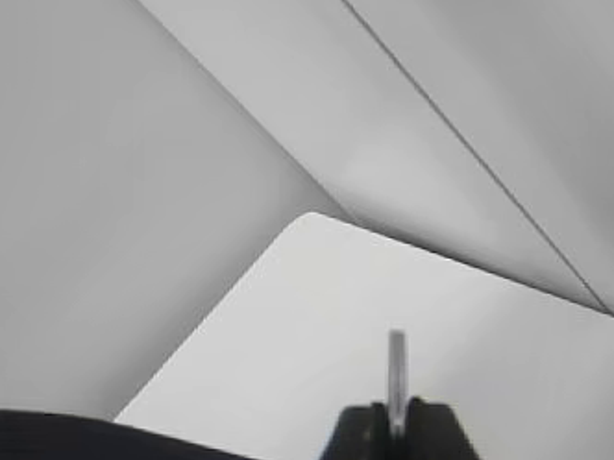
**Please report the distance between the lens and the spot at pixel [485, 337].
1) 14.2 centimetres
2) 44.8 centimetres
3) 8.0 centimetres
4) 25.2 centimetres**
2

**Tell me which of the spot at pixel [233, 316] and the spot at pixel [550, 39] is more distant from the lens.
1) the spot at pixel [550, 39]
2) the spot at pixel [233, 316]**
2

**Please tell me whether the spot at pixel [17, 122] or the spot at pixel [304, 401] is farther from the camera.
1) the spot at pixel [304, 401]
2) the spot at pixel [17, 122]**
2

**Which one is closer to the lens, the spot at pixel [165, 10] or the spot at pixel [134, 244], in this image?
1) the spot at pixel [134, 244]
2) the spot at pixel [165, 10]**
2

